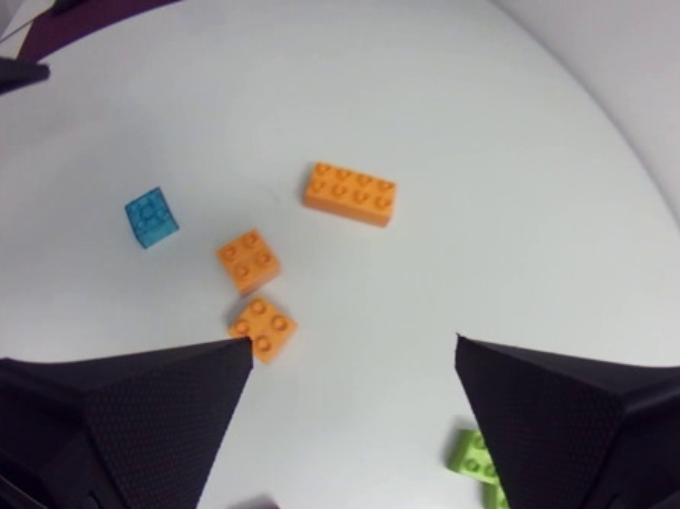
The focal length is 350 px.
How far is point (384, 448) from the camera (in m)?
0.20
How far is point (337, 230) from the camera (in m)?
0.26
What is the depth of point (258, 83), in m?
0.30
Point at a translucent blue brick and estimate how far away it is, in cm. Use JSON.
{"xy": [150, 215], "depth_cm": 21.1}
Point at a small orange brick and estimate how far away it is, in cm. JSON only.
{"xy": [346, 192], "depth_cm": 24.4}
